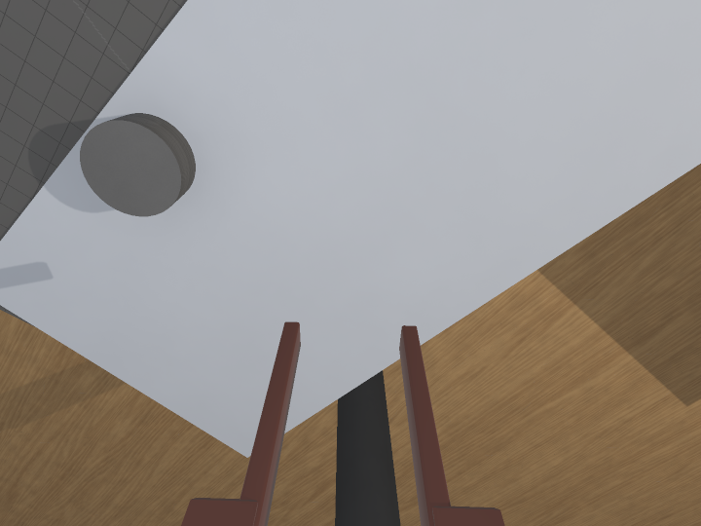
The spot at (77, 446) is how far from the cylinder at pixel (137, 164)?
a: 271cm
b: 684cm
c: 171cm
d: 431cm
c

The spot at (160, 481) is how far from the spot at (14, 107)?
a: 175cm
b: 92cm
a

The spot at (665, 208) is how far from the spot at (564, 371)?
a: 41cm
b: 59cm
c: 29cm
b

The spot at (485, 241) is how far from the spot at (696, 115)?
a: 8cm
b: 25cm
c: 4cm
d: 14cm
d

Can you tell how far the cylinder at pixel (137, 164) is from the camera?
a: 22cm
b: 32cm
a

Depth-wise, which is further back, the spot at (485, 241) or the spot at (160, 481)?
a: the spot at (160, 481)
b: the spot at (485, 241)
a

